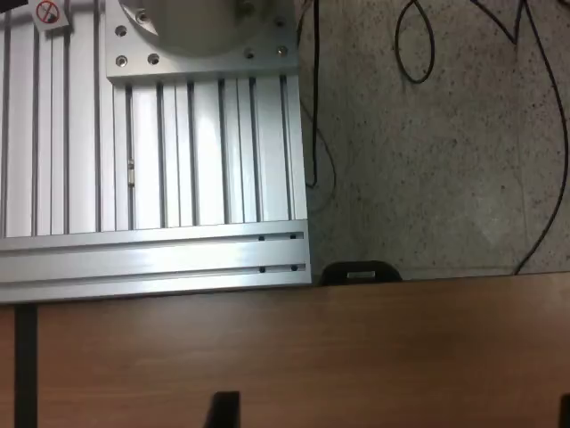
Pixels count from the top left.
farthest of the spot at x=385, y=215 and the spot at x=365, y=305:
spot at x=385, y=215
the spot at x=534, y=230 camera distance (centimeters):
118.3
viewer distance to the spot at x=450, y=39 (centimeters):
124.3
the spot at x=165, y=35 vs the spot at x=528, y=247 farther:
spot at x=528, y=247
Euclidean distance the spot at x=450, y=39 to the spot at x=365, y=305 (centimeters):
89.6
